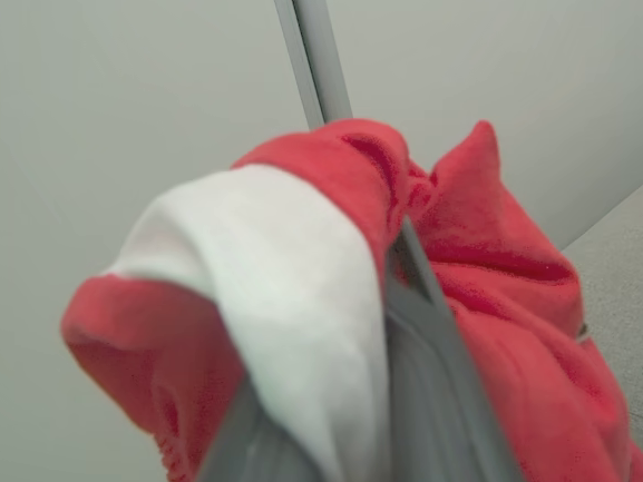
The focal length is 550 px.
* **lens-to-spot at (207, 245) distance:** 3.0 inches
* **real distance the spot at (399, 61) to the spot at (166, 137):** 14.8 inches
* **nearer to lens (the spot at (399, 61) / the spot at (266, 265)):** the spot at (266, 265)
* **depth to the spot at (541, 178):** 42.1 inches
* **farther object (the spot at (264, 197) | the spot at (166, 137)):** the spot at (166, 137)
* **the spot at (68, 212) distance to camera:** 22.4 inches
